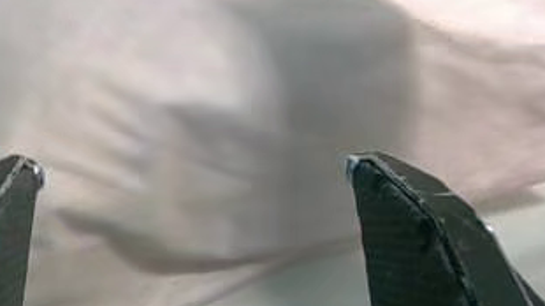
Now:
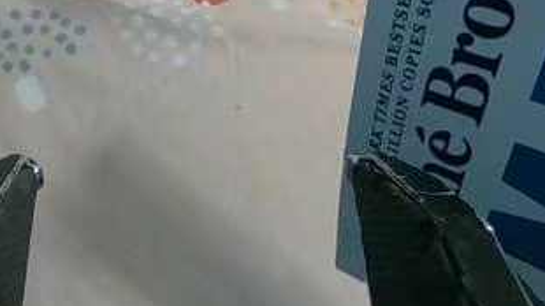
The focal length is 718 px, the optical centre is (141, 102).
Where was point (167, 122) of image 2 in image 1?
out of view
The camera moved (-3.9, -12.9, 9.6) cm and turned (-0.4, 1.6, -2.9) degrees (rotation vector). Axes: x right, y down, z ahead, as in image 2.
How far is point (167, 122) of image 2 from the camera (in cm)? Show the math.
In image 1: out of view, so can't triangulate
Estimated depth ≈ 34.7 cm
